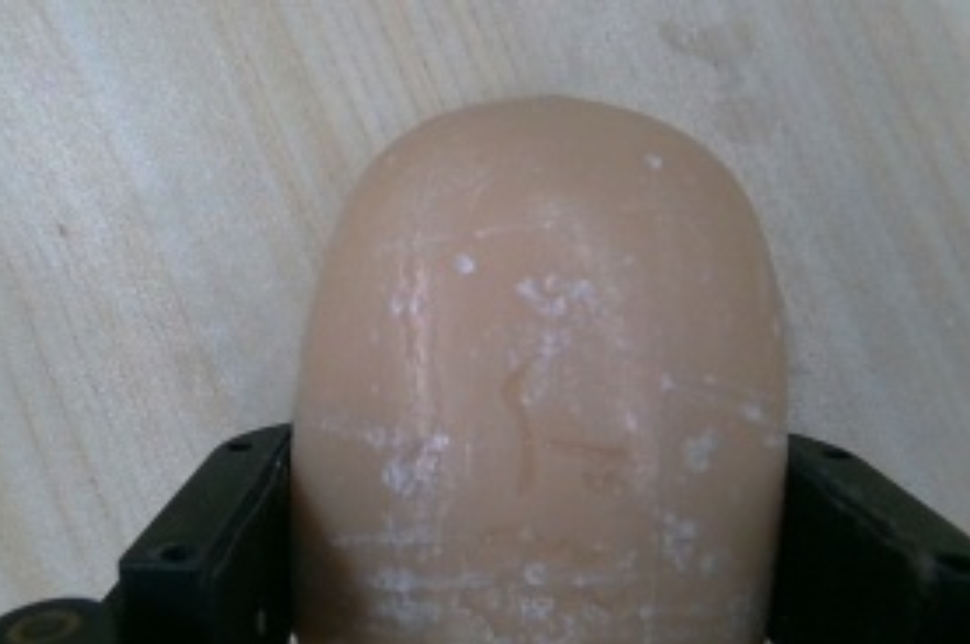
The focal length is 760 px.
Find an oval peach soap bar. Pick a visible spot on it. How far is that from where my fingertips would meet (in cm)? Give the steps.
Where the fingertips would meet: pixel (510, 478), depth ≈ 11.2 cm
Oval peach soap bar: pixel (541, 453), depth ≈ 6.9 cm
Forward = object depth − fingertip depth = 6.9 − 11.2 = -4.3 cm
Right of the fingertips ≈ -0.1 cm
Down from the fingertips ≈ -0.5 cm
Total distance = √(forward² + right² + down²) = √((-4.3)² + (-0.1)² + (-0.5)²) = 4.3 cm
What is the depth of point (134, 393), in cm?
10.7
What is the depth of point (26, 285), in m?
0.10
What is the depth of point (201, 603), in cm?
6.3
